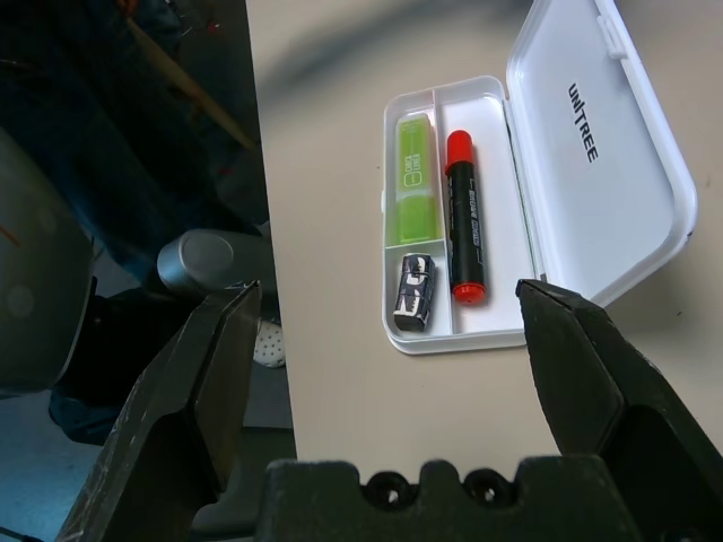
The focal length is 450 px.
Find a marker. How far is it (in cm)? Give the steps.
Position in the image: (465, 232)
Endpoints: (449, 218), (480, 216)
Span in pixels = √((480 − 449)² + (218 − 216)²) = 31 px
Actual span ≈ 1.7 cm
Depth = focal length × actual span ÷ span in pixels = 450 × 1.7 ÷ 31 = 24.7 cm
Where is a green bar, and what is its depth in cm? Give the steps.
Position in the image: (415, 202)
Endpoints: (398, 180), (431, 178)
Span in pixels = √((431 − 398)² + (180 − 178)²) = 33 px
Actual span ≈ 2.2 cm
Depth = focal length × actual span ÷ span in pixels = 450 × 2.2 ÷ 33 = 30.0 cm
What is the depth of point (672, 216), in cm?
14.7
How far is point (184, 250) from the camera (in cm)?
48.7
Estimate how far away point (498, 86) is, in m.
0.30
